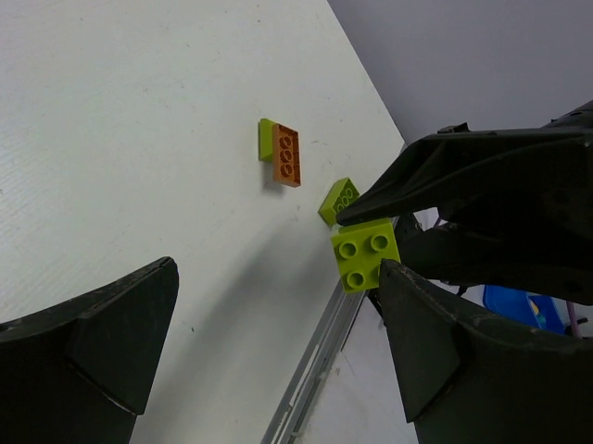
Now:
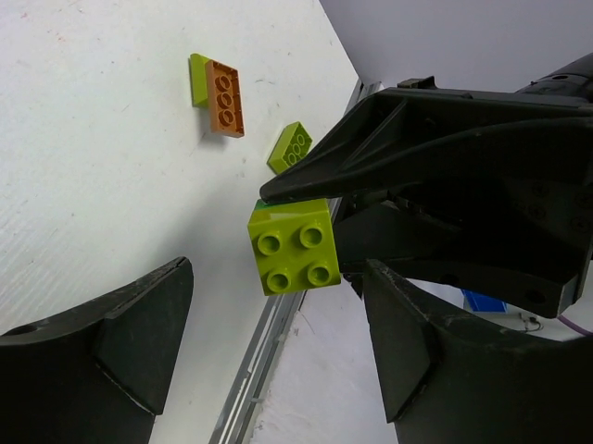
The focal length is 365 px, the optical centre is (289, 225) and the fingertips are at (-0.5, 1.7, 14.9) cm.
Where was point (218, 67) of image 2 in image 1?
[282, 129]
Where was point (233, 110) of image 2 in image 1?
[292, 164]
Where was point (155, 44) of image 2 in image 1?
[233, 111]
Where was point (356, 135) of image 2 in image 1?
[405, 172]
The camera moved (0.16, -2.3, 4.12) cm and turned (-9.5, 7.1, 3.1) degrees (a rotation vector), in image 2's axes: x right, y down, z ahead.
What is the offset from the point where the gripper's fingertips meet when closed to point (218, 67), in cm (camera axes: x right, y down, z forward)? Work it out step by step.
Same point in image 1: (282, 129)
Lens distortion: small
Without the rotation = (282, 129) rotated by (9.5, -7.1, -3.1) degrees = (227, 61)
Shift in x = 227 - 218 = 9 px, too small to triangulate
Depth by eye ~ 32.6 cm
Right of the camera ~ -6.4 cm
Down from the camera ~ -14.3 cm
From the fingertips = (right, down, depth) - fingertips = (-6.4, -14.3, 32.6) - (-0.5, 1.7, 14.9) = (-5.9, -16.0, 17.7) cm
Would closing now pinch that exact spot? no
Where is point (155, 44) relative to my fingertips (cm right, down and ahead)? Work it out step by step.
Same point in image 1: (233, 111)
Lens distortion: small, but the point shifts too little to triangulate reliably
Depth by eye ~ 31.0 cm
Right of the camera ~ -11.6 cm
Down from the camera ~ -15.6 cm
From the fingertips = (right, down, depth) - fingertips = (-11.6, -15.6, 31.0) - (-0.5, 1.7, 14.9) = (-11.1, -17.3, 16.1) cm
Would closing now pinch that exact spot? no
